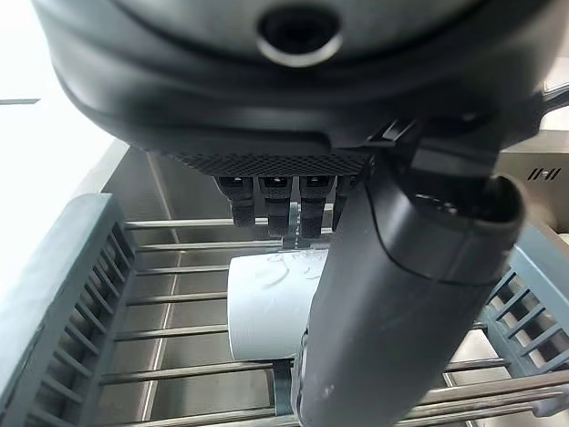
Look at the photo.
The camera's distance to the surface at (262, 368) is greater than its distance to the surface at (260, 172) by 0.083 m.
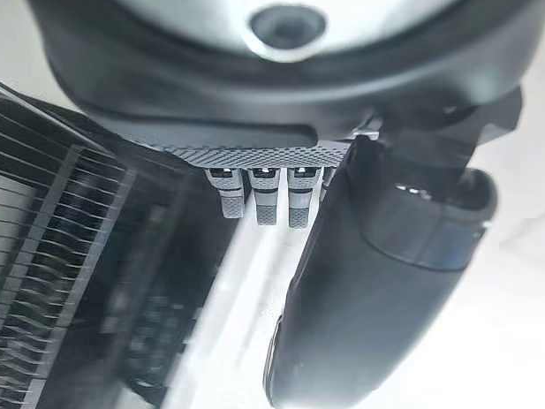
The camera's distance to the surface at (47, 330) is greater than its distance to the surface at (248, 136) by 0.351 m.
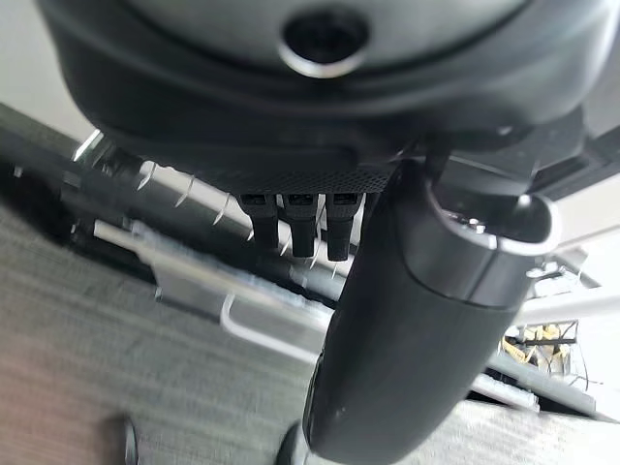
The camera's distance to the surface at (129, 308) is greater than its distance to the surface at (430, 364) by 0.575 m.
